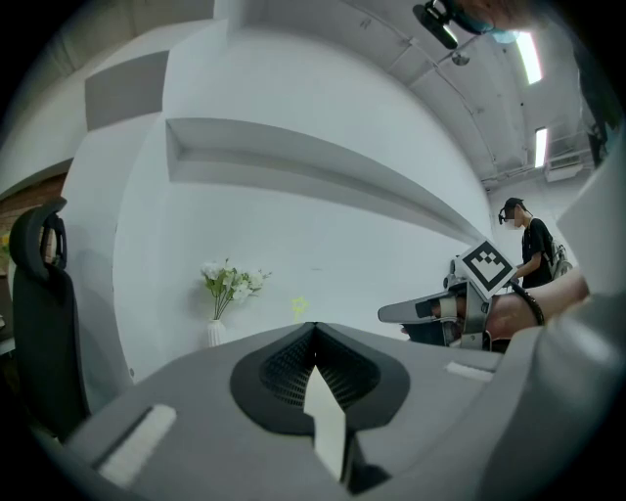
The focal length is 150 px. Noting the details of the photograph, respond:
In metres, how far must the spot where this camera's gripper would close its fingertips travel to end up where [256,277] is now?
0.343

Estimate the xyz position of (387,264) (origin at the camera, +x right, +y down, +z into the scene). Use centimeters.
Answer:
(38.4, 7.6, 71.1)

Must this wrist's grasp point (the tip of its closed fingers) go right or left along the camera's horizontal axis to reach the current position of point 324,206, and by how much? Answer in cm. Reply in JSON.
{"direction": "right", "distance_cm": 3.7}

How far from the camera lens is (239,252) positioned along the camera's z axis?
0.464 meters

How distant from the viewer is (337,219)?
2.026 ft

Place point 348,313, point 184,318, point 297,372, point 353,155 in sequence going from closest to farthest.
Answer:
1. point 297,372
2. point 184,318
3. point 353,155
4. point 348,313

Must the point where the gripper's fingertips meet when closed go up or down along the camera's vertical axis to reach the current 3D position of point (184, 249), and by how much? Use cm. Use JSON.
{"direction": "up", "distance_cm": 5.6}

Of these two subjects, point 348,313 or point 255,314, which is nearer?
point 255,314

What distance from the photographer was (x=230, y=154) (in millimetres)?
466

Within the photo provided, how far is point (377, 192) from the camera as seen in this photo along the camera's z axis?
0.727 meters

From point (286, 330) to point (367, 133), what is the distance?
2.403 feet

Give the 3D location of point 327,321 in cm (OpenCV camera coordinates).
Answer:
(5.6, 28.9, 55.9)

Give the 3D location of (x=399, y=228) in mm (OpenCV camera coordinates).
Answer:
(495, -124, 774)

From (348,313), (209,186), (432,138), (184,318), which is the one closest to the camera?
(184,318)

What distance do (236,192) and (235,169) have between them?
0.310 feet

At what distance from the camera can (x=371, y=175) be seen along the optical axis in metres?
0.625

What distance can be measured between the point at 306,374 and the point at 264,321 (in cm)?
44.6

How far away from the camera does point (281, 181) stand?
0.538 m

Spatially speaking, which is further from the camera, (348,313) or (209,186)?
(348,313)

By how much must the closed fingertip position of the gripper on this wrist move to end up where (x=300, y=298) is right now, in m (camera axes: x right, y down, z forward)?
(-0.054, 0.128, 0.419)

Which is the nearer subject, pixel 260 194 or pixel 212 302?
pixel 212 302

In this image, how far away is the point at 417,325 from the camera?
179 mm

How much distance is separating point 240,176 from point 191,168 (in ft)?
0.638

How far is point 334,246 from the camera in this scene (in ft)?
1.970

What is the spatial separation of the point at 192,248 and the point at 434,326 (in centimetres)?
63.2

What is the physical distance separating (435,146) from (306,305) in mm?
1470

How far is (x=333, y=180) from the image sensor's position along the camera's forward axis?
0.626m
